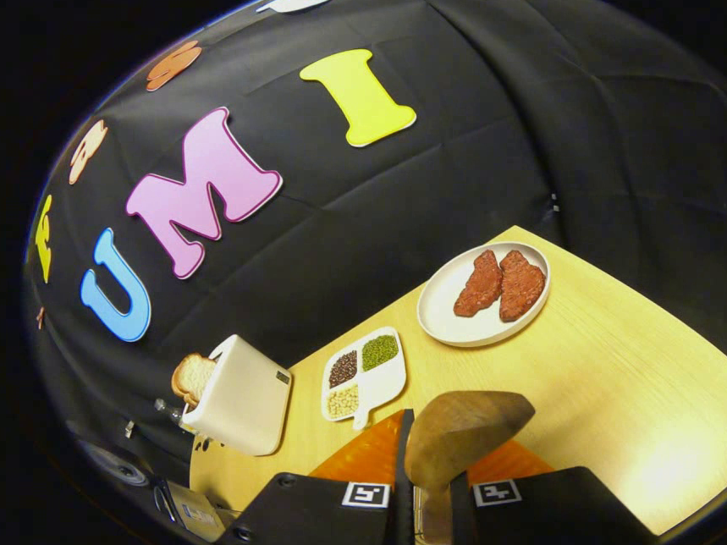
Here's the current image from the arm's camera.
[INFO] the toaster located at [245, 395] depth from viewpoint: 0.40 meters
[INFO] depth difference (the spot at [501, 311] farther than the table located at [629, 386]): 0.17 meters
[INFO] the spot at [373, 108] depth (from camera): 0.50 meters
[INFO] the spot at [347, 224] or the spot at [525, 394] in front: the spot at [525, 394]
